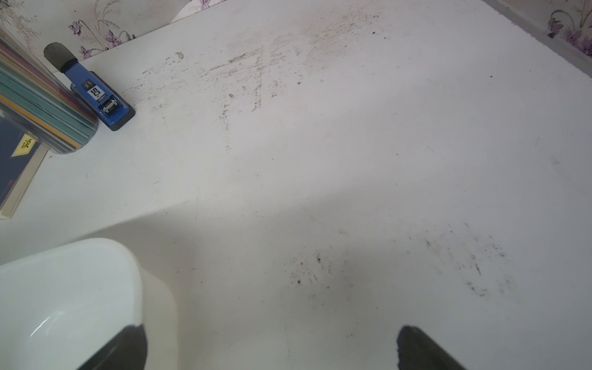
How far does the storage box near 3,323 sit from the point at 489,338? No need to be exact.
33 cm.
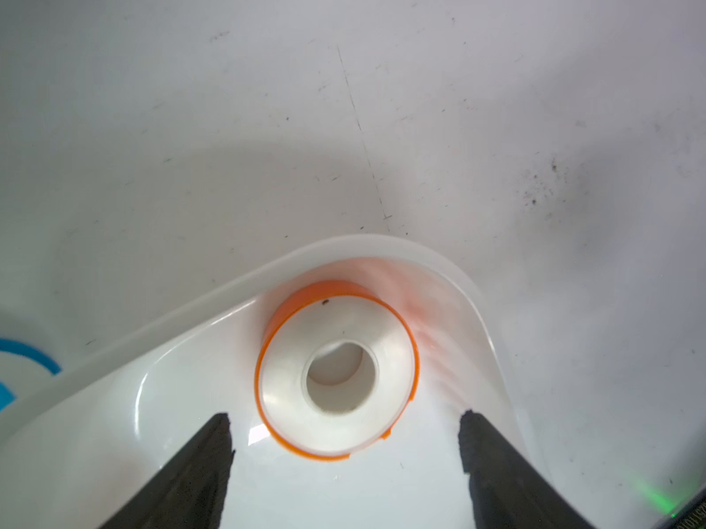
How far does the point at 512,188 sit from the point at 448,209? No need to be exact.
4 cm.
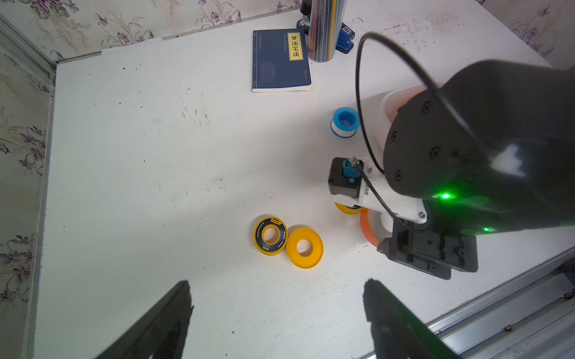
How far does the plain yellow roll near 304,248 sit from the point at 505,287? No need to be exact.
31 cm.
